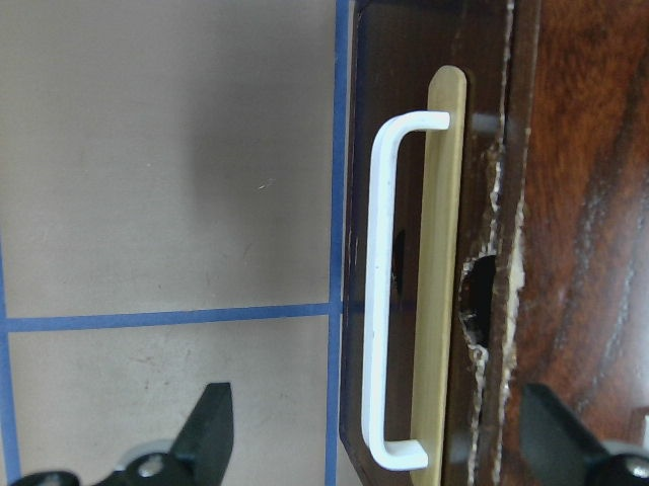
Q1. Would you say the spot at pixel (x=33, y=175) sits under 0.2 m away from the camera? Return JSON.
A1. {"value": false}

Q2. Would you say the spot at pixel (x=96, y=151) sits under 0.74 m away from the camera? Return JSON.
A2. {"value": true}

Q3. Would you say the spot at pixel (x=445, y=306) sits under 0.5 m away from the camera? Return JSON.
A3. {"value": true}

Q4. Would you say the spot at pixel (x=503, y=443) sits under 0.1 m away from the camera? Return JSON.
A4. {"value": false}

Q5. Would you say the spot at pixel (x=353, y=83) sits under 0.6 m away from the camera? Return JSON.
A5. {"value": true}

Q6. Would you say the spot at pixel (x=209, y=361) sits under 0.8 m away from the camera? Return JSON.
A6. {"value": true}

